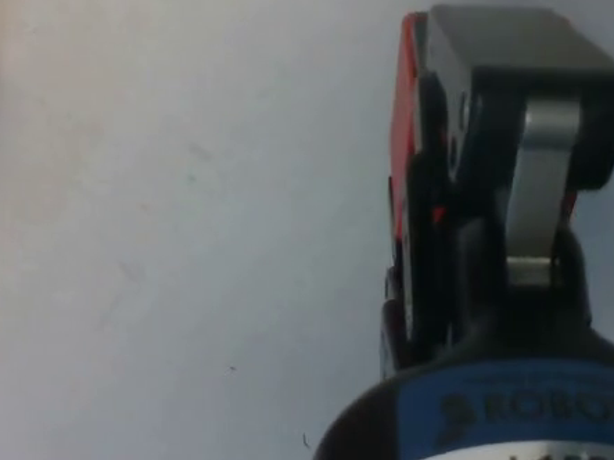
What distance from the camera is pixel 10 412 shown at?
0.558m

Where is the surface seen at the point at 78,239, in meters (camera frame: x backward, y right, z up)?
(-0.427, -0.114, -0.005)

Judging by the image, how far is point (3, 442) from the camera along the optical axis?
1.929 feet

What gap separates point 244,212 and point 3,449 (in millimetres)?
314

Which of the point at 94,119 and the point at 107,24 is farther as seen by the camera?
the point at 94,119

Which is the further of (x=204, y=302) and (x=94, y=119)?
(x=204, y=302)

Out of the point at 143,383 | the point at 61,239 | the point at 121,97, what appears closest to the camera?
the point at 121,97

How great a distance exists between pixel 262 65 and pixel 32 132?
0.378 ft

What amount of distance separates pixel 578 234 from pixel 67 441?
374mm

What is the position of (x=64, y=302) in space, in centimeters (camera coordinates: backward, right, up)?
(-46.6, -13.2, -4.0)

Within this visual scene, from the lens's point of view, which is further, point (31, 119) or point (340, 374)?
point (340, 374)

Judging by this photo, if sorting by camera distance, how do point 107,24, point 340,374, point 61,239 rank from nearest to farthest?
point 107,24 → point 61,239 → point 340,374

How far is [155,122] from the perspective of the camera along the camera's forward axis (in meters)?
0.365

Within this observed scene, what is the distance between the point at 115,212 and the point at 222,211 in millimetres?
53

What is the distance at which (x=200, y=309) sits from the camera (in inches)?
17.83

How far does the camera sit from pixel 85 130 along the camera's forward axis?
375mm

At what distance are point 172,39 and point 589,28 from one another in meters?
0.158

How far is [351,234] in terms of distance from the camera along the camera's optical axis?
39.5 cm

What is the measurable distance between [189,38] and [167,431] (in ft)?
0.985

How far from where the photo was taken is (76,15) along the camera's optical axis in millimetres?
333

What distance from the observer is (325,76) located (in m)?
0.335

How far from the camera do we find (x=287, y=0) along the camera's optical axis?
0.314m

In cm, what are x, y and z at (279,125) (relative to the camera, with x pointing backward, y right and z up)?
(-35.6, -1.2, 4.4)
